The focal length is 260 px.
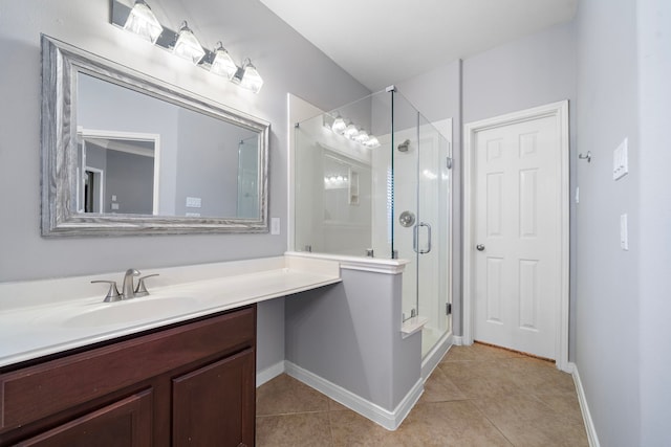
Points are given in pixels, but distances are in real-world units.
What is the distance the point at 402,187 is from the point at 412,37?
133 cm

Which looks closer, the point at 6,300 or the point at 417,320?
the point at 6,300

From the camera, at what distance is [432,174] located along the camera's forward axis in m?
2.33

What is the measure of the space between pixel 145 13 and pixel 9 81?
2.02 feet

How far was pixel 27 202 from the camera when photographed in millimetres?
1029

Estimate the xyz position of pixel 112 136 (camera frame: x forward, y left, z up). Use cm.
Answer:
(125, 106, 41)

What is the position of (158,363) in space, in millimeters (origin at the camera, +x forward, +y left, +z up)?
(883, 595, -473)

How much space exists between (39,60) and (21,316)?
99 cm

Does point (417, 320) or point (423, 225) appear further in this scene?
point (423, 225)

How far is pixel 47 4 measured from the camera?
1063 mm

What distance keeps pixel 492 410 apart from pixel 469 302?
40.1 inches

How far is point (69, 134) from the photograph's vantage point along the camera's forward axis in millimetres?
1113

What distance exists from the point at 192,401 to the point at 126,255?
75 cm

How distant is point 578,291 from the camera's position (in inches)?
75.8

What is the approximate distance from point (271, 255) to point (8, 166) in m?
1.28

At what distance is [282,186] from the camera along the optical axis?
79.1 inches

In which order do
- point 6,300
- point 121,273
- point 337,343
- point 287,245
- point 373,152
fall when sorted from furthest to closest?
point 373,152 > point 287,245 > point 337,343 > point 121,273 > point 6,300

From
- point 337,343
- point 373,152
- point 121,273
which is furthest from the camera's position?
point 373,152

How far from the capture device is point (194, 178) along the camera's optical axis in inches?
60.7

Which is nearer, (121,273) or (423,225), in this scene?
(121,273)

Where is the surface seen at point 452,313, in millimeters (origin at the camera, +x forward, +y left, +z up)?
(2512, -1119, -863)

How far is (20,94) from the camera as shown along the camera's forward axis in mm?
1010

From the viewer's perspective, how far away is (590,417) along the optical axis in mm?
1394
